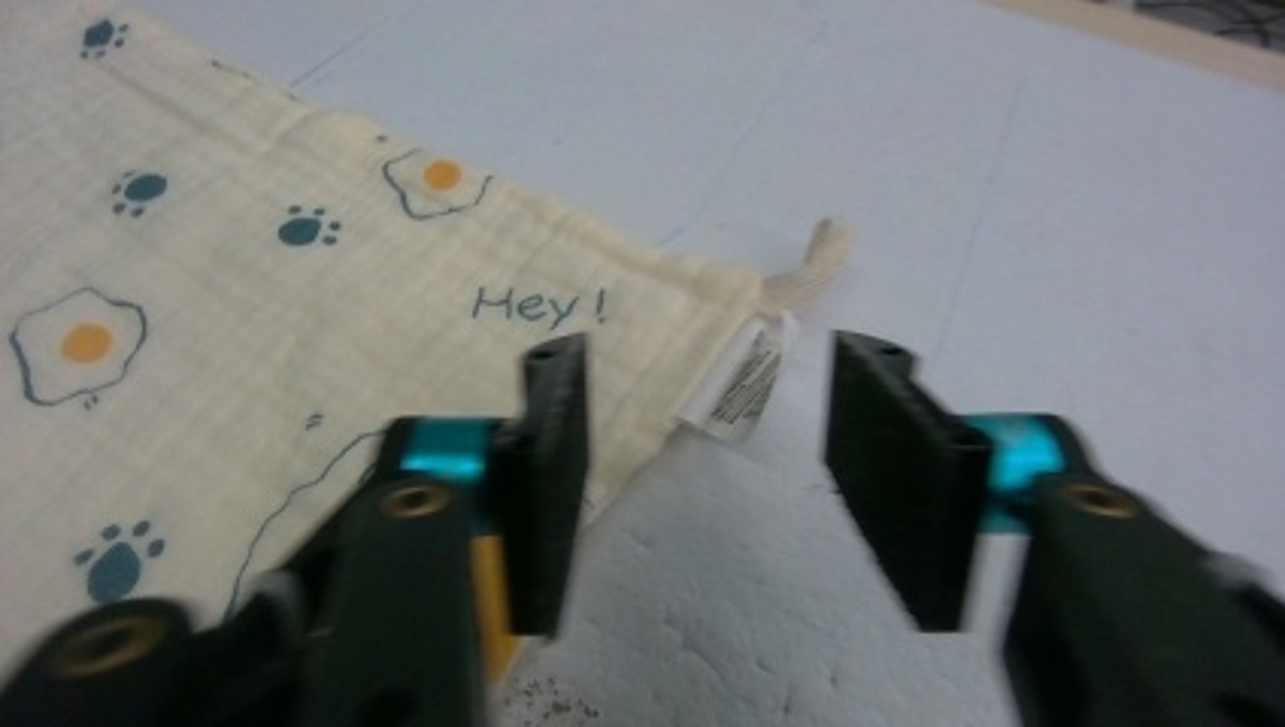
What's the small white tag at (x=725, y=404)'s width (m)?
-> 0.013 m
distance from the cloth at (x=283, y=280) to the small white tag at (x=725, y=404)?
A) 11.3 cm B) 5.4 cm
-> A) 11.3 cm
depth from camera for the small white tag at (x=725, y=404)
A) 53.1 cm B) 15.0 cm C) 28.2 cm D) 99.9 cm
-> B) 15.0 cm
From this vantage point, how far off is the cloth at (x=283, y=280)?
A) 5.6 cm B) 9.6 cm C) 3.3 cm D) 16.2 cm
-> D) 16.2 cm
